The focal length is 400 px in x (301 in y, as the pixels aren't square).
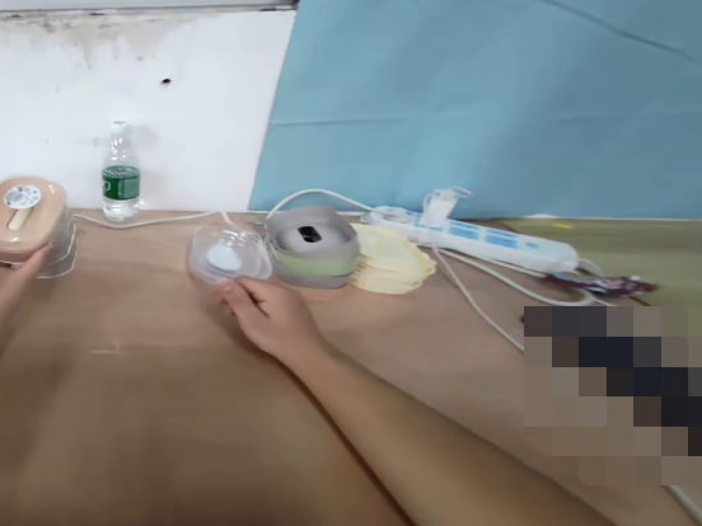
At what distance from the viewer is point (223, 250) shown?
561mm

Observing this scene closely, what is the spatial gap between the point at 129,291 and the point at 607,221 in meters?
0.822

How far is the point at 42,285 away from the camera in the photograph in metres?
0.463

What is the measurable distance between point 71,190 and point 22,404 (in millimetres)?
429

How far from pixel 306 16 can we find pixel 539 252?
0.536 meters

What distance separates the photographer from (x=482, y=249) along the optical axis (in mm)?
782

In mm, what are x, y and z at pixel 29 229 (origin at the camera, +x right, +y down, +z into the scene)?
(-304, -27, 352)

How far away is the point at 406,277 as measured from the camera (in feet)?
2.097

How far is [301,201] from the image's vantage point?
2.527 feet

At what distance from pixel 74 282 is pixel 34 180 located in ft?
0.665

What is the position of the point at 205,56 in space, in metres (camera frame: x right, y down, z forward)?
(-0.149, -0.364, 0.505)

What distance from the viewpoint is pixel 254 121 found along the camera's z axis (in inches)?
24.35

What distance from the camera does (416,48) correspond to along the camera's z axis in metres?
0.624

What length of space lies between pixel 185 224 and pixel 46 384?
0.371 m

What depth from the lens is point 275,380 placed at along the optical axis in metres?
0.465

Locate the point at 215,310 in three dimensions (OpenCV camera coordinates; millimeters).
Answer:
(-139, 85, 515)

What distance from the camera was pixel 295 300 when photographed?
1.529ft

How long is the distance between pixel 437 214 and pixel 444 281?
15.1 centimetres
